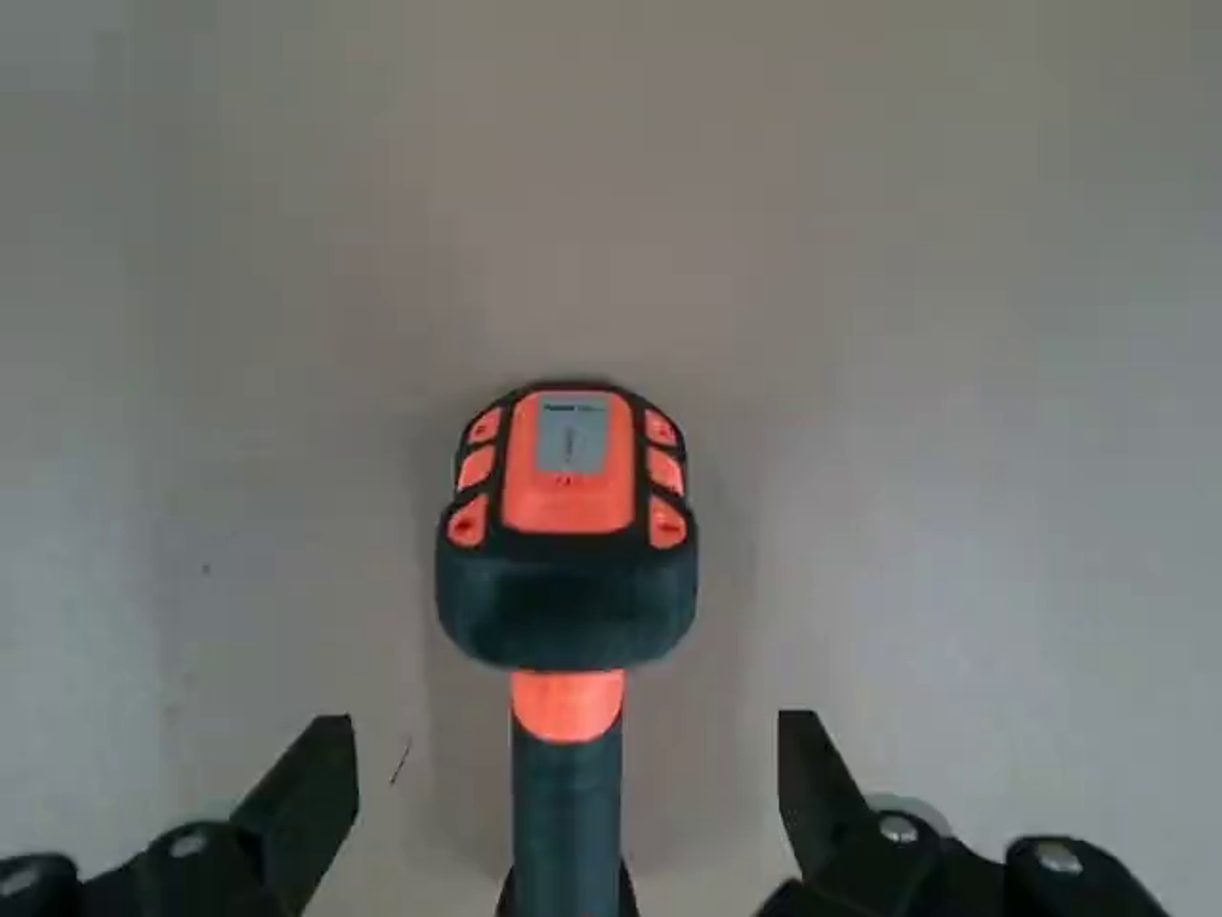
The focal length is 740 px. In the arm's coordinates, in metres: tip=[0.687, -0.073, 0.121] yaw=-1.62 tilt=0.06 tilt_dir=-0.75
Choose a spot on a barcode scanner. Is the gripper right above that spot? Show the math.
Barcode scanner: at (566, 533)
Spot straight below the gripper: (575, 678)
Offset right in the image ≈ -0.002 m
Offset up in the image ≈ 0.035 m
Image right, in the arm's axes = (cos(yaw), sin(yaw)) = (cos(-1.62), sin(-1.62)) = (-0.049, -0.999)
Image up, in the arm's axes = (-sin(yaw), cos(yaw)) = (0.999, -0.049)
Move = offset right · image right + offset up · image up = -0.002 · (-0.049, -0.999) + 0.035 · (0.999, -0.049) = (0.035, 0.000) m
Goal = tip + move = (0.687, -0.073) + (0.035, 0.000) = (0.722, -0.073) m
Length of the move = √(0.035² + 0.000²) = 0.035 m
Lined up (within 0.02 m)? 0.035 ≥ 0.02, so no
